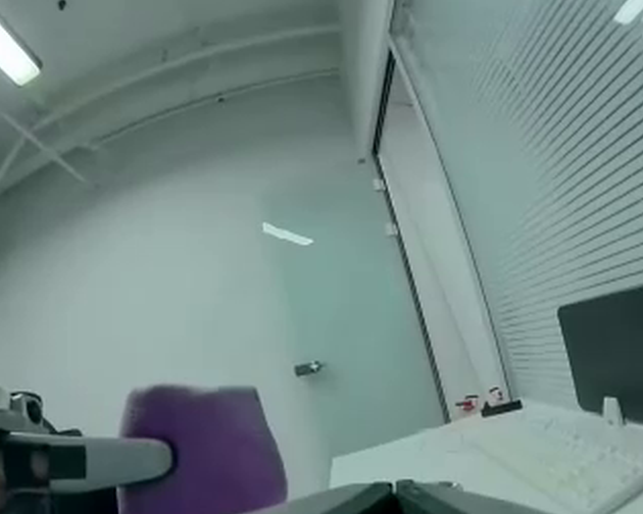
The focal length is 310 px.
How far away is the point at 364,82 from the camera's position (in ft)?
6.303

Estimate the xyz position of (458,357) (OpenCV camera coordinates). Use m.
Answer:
(0.962, 0.697, 1.952)

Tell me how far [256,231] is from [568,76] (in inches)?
80.96

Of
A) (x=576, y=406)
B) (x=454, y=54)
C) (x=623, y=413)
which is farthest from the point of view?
(x=454, y=54)

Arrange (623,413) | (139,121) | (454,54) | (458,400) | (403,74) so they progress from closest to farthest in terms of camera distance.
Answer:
(623,413) → (454,54) → (403,74) → (458,400) → (139,121)

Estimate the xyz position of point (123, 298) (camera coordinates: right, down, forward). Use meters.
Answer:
(-1.568, 0.262, 2.327)

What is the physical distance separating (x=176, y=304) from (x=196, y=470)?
230.5 centimetres

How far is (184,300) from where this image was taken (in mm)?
2241

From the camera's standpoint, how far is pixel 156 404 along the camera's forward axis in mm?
184

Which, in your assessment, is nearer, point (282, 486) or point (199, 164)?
point (282, 486)

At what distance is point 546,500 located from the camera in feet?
0.830

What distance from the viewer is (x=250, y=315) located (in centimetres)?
212.7

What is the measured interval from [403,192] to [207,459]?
2407 mm

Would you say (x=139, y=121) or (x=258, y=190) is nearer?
(x=258, y=190)

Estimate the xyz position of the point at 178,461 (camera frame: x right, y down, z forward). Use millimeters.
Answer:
(-98, 123, 166)

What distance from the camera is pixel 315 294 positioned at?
6.806 ft

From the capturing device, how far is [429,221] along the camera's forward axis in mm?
2263

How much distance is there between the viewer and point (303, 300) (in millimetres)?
2082

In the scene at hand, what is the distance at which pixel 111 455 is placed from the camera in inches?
5.77

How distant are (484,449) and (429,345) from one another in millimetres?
1374

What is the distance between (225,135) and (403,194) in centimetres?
154.7

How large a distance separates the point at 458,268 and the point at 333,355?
1103mm

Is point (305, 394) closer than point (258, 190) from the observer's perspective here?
Yes
